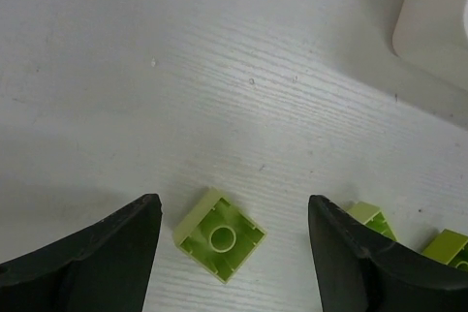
**Question:** In a copy of this image mirrored left-to-right, is the green lego @ (369,214) to the right or left of the lime-green lego @ (216,234)?
**Answer:** Left

**Question:** Suppose the image were accidentally flipped horizontally. Would the lime-green lego @ (216,234) then show up to the left or right of the green lego @ (369,214)?
**Answer:** Right

